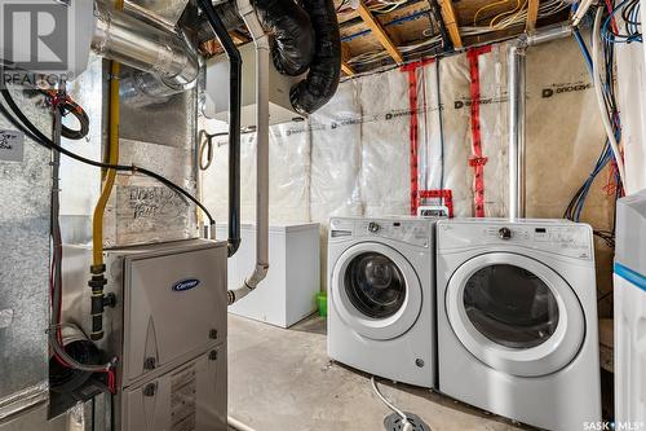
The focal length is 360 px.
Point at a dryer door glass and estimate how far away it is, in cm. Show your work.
Pixel: (510, 306)
Endpoints: (468, 281), (554, 330)
Span in pixels = √((554 − 468)² + (330 − 281)²) = 99 px
True span ≈ 45.5 cm
Depth = focal length × true span ÷ span in pixels = 360 × 45.5 ÷ 99 = 165.5 cm
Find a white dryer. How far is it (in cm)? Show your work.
Pixel: (520, 320)
Endpoints: (491, 221), (551, 429)
Span in pixels = √((551 − 491)² + (429 − 221)²) = 216 px
True span ≈ 91.6 cm
Depth = focal length × true span ÷ span in pixels = 360 × 91.6 ÷ 216 = 152.7 cm
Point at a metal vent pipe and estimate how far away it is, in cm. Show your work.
Pixel: (520, 113)
Endpoints: (509, 216), (535, 33)
Span in pixels = √((535 − 509)² + (216 − 33)²) = 185 px
True span ≈ 103.8 cm
Depth = focal length × true span ÷ span in pixels = 360 × 103.8 ÷ 185 = 202.0 cm
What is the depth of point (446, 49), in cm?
227.0
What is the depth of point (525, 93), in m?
2.051
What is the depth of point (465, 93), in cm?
225.3
